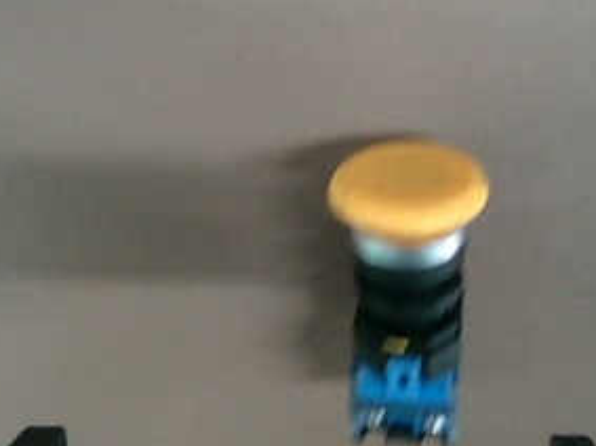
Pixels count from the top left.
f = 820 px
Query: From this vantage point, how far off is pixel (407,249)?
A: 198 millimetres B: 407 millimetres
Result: A
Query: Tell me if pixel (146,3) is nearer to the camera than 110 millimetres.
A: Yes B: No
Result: B
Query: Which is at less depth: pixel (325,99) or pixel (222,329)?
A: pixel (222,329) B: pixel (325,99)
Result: B
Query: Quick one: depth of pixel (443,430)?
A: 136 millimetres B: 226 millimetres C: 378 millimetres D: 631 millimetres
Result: B
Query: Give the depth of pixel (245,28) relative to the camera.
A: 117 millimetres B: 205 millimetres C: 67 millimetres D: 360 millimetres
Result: B
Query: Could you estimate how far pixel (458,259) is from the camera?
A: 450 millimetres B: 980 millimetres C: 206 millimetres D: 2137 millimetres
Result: C
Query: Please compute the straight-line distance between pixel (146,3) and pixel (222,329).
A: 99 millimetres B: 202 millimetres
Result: A
